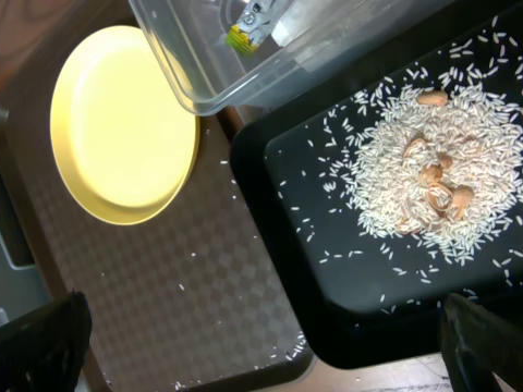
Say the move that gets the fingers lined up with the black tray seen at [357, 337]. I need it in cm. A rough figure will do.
right: 7 / down: 14
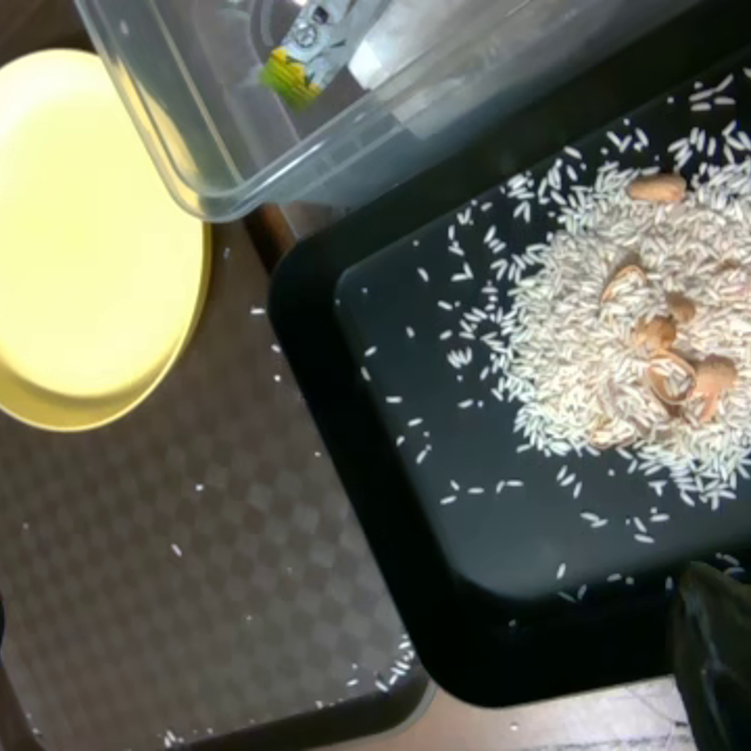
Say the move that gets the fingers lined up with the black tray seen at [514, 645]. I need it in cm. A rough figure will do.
right: 7 / down: 14
